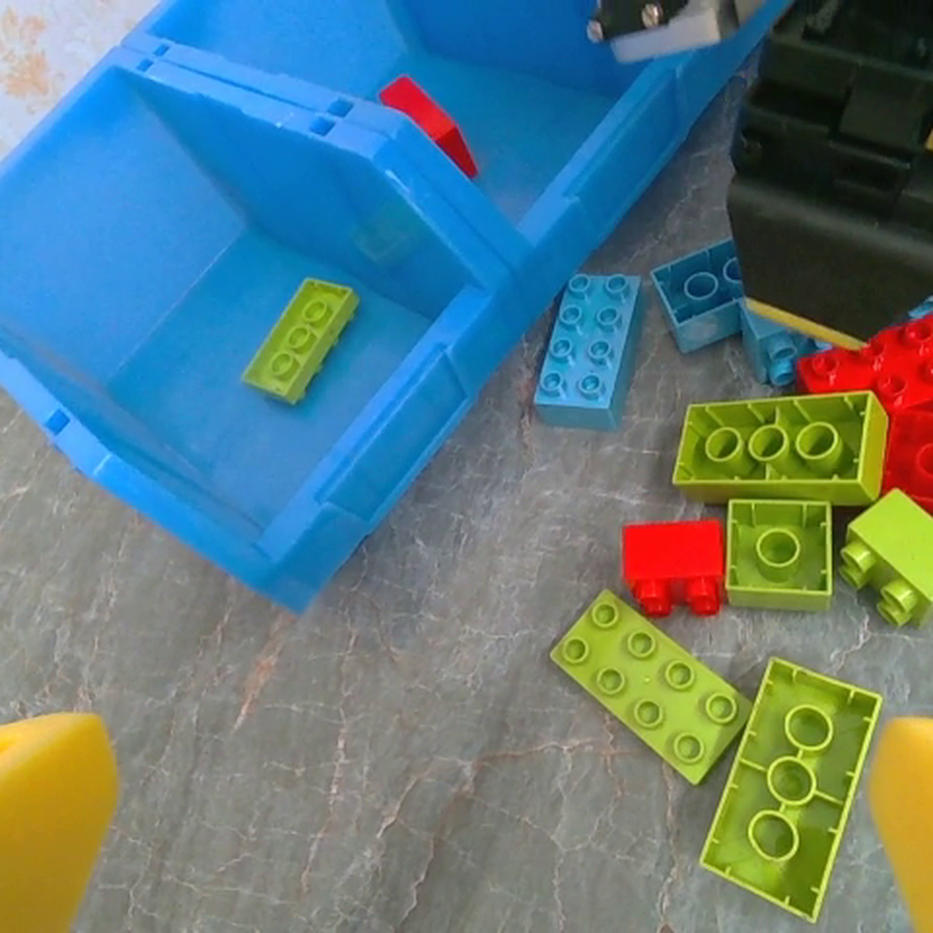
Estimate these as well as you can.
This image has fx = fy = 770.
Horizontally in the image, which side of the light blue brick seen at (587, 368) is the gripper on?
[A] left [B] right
[A] left
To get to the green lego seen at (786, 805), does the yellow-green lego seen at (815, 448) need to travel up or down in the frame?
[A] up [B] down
[B] down
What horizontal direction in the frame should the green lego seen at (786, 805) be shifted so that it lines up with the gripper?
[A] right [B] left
[B] left
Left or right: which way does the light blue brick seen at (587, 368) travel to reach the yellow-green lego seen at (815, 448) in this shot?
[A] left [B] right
[B] right
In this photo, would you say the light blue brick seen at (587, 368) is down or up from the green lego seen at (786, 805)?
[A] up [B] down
[A] up
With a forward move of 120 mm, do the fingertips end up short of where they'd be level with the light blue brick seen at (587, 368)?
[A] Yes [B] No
[A] Yes
